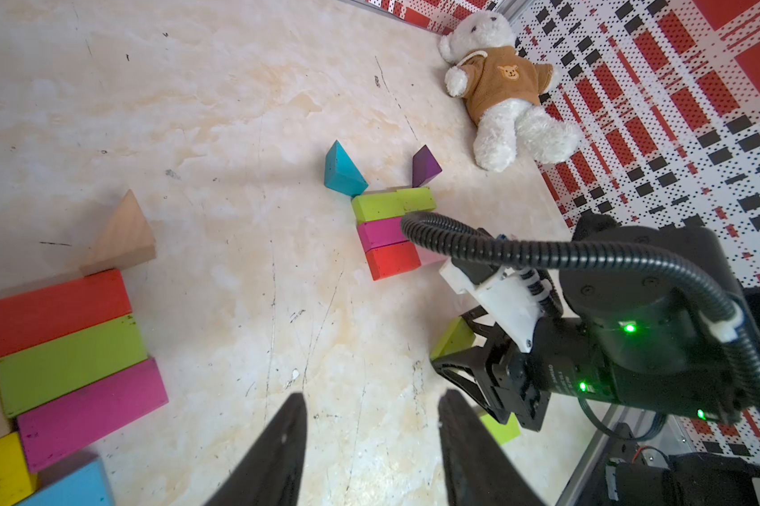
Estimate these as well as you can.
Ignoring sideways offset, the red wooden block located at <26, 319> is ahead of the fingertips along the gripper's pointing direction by 7 cm.
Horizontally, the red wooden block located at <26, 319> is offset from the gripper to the left.
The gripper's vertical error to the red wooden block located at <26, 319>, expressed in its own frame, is 3 cm down.
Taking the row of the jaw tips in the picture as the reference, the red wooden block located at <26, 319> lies above it.
